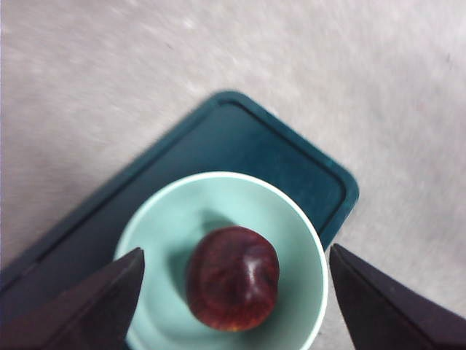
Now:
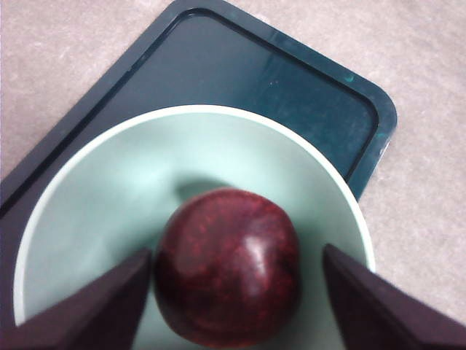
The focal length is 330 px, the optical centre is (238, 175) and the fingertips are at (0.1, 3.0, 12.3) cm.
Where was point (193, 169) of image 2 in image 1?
[215, 212]
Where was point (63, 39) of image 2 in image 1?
[134, 107]
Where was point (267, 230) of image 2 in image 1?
[257, 254]
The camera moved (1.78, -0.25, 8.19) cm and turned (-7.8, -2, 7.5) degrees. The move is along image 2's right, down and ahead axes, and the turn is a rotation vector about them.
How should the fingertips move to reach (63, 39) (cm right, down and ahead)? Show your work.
Match in image 1: (134, 107)
Lens distortion: small
Without the rotation = (134, 107) rotated by (7.8, 2, -7.5) degrees = (132, 74)
Shift in x = 132 - 63 = 69 px
Pixels from centre = 132 - 238 = -106 px
Depth = (focal length * move right - pixels from centre * move ahead) / shift = (330 * 1.78 - (-106) * 8.19) / 69 = (587.4 - (-868.14)) / 69 = 1455.54 / 69 = 21.1 cm
Right of the camera = (x - centre x) * depth / focal length = (63 - 238) * 21.1 / 330 = -11.2 cm
Down from the camera = (y - centre y) * depth / focal length = (39 - 175) * 21.1 / 330 = -8.7 cm
Offset = (right, down, depth) - fingertips = (-11.2, -8.7, 21.1) - (0.1, 3.0, 12.3) = (-11.3, -11.7, 8.8) cm
Between the fingers? no
